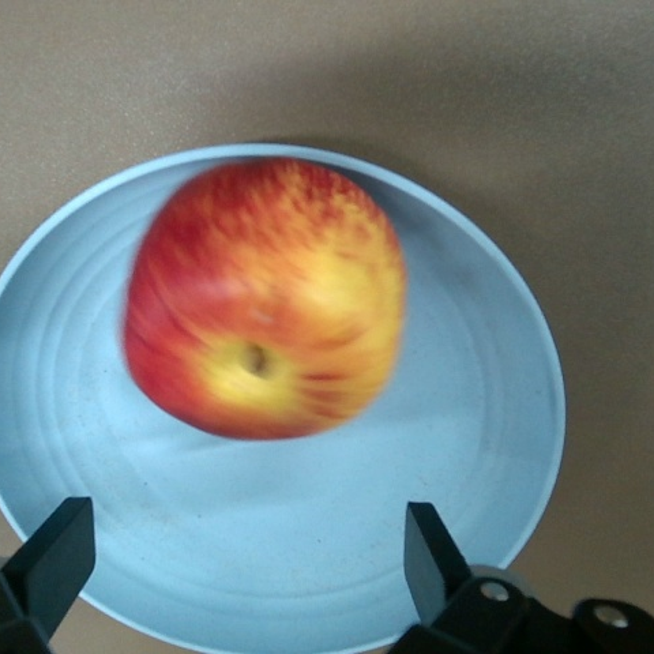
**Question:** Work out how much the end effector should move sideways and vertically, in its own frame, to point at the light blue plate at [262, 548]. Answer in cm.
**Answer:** right: 0.1cm, down: 3.2cm

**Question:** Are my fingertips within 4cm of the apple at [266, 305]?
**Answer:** no

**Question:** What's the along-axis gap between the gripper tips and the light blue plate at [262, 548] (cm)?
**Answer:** 5.1cm

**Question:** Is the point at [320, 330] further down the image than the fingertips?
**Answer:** no

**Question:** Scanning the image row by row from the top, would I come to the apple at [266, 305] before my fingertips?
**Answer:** yes

